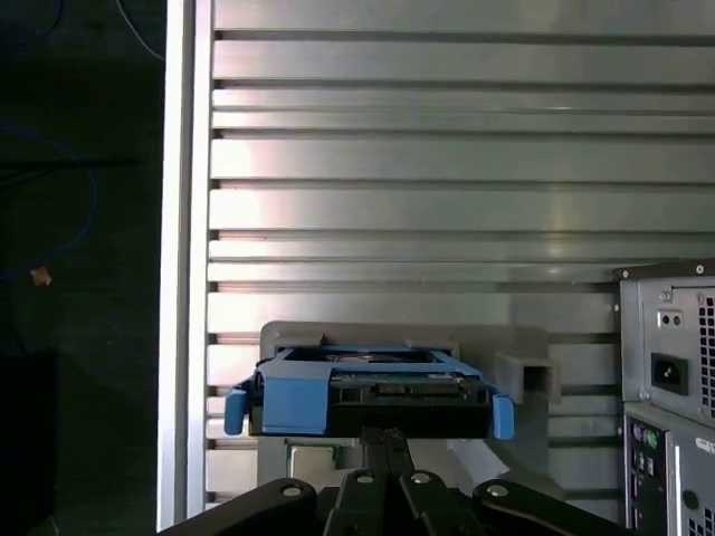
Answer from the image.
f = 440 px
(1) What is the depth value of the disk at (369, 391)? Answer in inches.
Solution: 7.2 in
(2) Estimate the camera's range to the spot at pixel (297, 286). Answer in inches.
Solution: 13.3 in
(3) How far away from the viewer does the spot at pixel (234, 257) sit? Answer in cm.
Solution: 33.9 cm
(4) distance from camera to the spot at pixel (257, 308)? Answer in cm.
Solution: 33.7 cm
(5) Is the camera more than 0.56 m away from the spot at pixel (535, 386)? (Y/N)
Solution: N
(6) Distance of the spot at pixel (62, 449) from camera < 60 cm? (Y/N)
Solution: N
